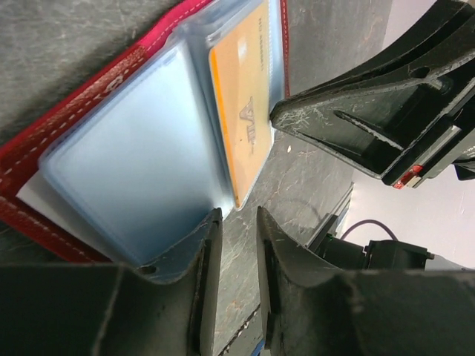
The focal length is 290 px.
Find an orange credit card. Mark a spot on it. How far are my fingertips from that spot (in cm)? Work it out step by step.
Where the fingertips would meet: at (238, 217), depth ~ 14.9 cm
Orange credit card: at (240, 55), depth ~ 11.8 cm
Ahead = object depth - fingertip depth = 11.8 - 14.9 = -3.1 cm
Right of the fingertips ~ 0.1 cm
Down from the fingertips ~ -7.0 cm
Straight-line distance = sqrt(ahead**2 + right**2 + down**2) = sqrt((-3.1)**2 + 0.1**2 + (-7.0)**2) = 7.7 cm
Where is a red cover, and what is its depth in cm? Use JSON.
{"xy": [20, 153], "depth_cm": 6.7}
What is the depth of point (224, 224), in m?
0.176
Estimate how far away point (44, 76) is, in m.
0.072
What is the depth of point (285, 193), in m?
0.265
